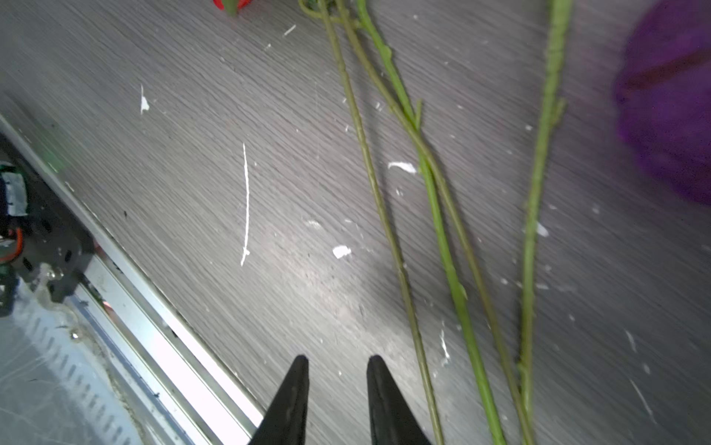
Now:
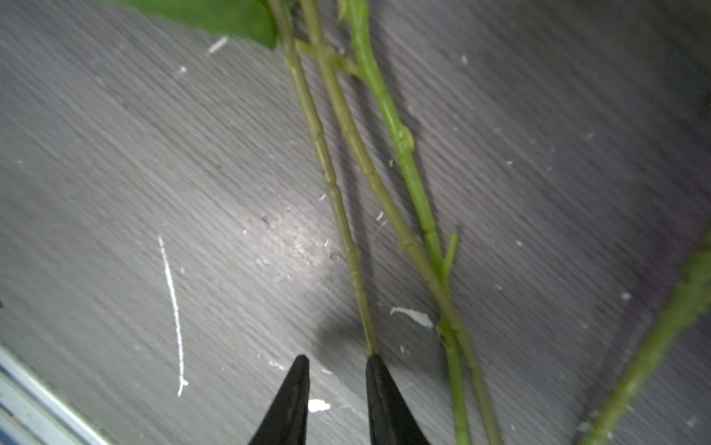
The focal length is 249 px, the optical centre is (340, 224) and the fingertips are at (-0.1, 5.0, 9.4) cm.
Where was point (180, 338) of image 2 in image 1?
[248, 215]
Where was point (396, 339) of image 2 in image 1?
[393, 186]
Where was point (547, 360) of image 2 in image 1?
[492, 181]
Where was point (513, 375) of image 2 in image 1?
[472, 196]
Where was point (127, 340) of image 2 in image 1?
[210, 224]
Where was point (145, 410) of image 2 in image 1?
[214, 284]
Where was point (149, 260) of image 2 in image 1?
[235, 161]
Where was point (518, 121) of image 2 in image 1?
[447, 41]
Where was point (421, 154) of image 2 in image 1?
[398, 66]
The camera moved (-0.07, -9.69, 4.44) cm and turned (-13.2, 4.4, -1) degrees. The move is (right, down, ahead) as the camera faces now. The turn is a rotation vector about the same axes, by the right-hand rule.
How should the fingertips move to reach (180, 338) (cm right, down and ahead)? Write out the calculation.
Same point in image 1: (248, 215)
Lens distortion: small
With the camera's turn undone = (248, 215) rotated by (13.2, -4.4, 1) degrees = (222, 153)
Shift in y = 153 − 338 = -185 px
Pixels from centre = 153 − 224 = -71 px
Depth = (focal length × move down − pixels from centre × move ahead) / shift = (249 × (-9.69) − (-71) × 4.44) / (-185) = (-2412.81 − (-315.24)) / (-185) = -2097.57 / (-185) = 11.3 cm
Right of the camera ≈ -7.2 cm
Down from the camera ≈ 4.9 cm
From the fingertips = (right, down, depth) − fingertips = (-7.2, 4.9, 11.3) − (-0.1, 5.0, 9.4) = (-7.1, -0.1, 1.9) cm
Between the fingers? no
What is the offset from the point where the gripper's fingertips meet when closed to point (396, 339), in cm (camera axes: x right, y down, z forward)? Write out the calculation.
Same point in image 1: (393, 186)
Lens distortion: small
With the camera's turn undone = (393, 186) rotated by (13.2, -4.4, 1) degrees = (377, 126)
Shift in y = 126 − 339 = -213 px
Pixels from centre = 126 − 224 = -98 px
Depth = (focal length × move down − pixels from centre × move ahead) / shift = (249 × (-9.69) − (-98) × 4.44) / (-213) = (-2412.81 − (-435.12)) / (-213) = -1977.69 / (-213) = 9.3 cm
Right of the camera ≈ 2.1 cm
Down from the camera ≈ 4.0 cm
From the fingertips = (right, down, depth) − fingertips = (2.1, 4.0, 9.3) − (-0.1, 5.0, 9.4) = (2.2, -1.0, -0.1) cm
Between the fingers? maybe
